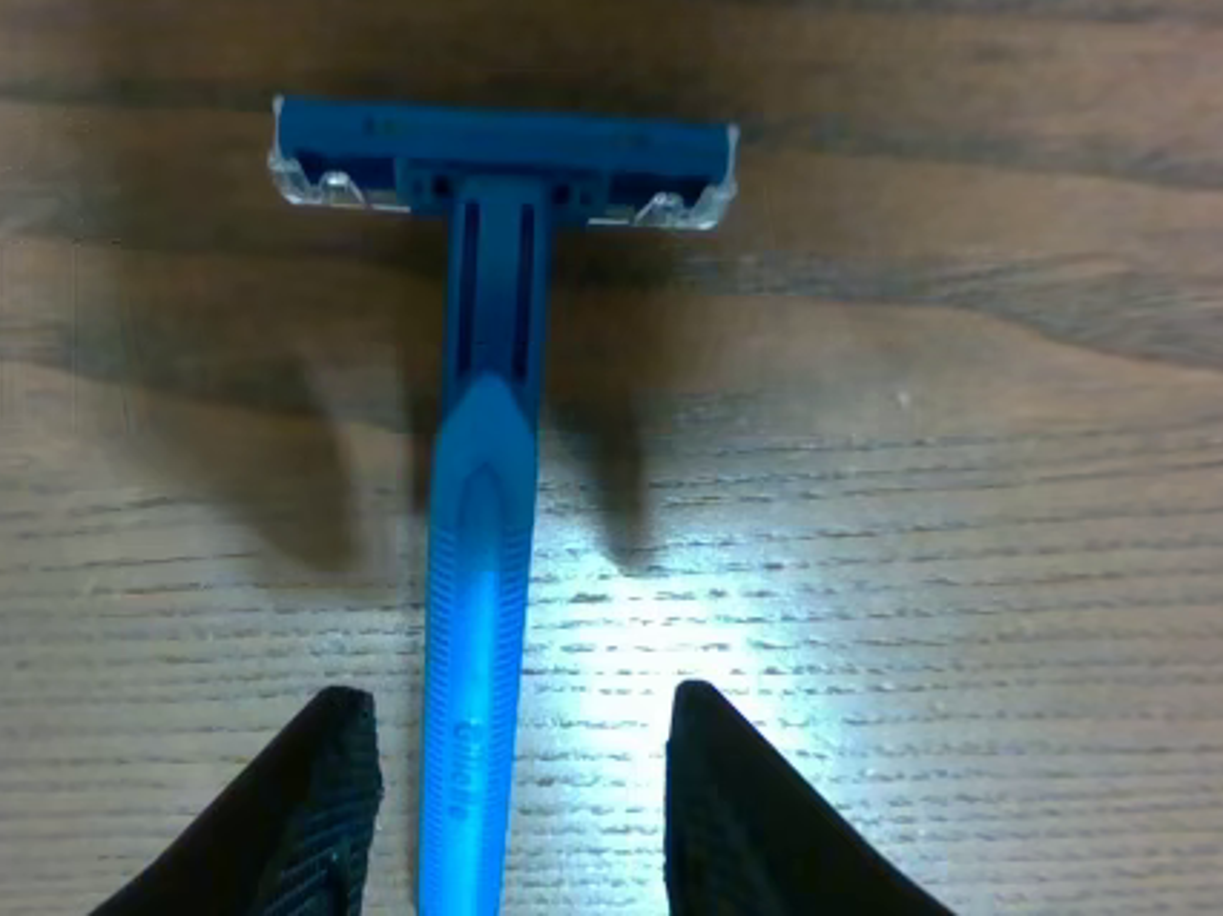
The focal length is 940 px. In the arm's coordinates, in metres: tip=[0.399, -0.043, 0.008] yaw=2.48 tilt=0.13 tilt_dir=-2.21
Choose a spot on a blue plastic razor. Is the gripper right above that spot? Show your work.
Blue plastic razor: at (523, 173)
Where the gripper would land: (488, 714)
Offset right in the image ≈ 0.002 m
Offset up in the image ≈ 0.055 m
Image right, in the arm's axes = (cos(yaw), sin(yaw)) = (cos(2.48), sin(2.48)) = (-0.789, 0.614)
Image up, in the arm's axes = (-sin(yaw), cos(yaw)) = (-0.614, -0.789)
Move = offset right × image right + offset up × image up = 0.002 × (-0.789, 0.614) + 0.055 × (-0.614, -0.789) = (-0.035, -0.042) m
New position = tip + move = (0.399, -0.043) + (-0.035, -0.042) = (0.364, -0.085) m
Distance to move = √((-0.035)² + (-0.042)²) = 0.055 m
Lined up (within 0.02 m)? 0.055 ≥ 0.02, so no
